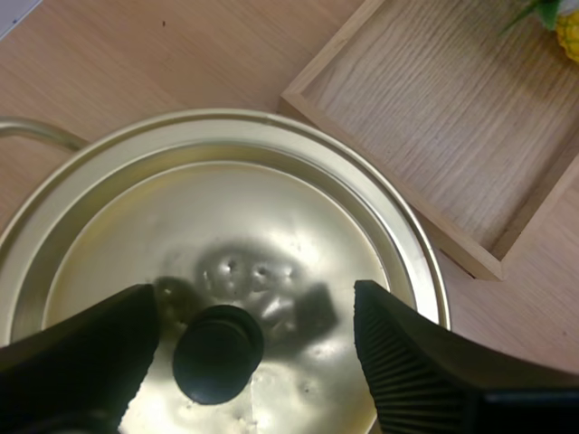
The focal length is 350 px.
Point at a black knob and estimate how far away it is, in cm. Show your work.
Location: (218, 354)
Endpoints: (190, 398), (244, 311)
Span in pixels = sqrt((244 - 190)^2 + (398 - 311)^2) = 102 px
Real span: about 3.3 cm
Distance = focal length * real span / span in pixels = 350 * 3.3 / 102 = 11.3 cm
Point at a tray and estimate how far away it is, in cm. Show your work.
Location: (459, 106)
Endpoints: (352, 17), (560, 196)
Span in pixels = sqrt((560 - 352)^2 + (196 - 17)^2) = 274 px
Real span: about 16.0 cm
Distance = focal length * real span / span in pixels = 350 * 16.0 / 274 = 20.4 cm
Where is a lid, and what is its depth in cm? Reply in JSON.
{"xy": [240, 208], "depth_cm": 13.7}
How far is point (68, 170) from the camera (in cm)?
12.5
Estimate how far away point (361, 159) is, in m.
0.14
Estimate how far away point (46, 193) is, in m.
0.12
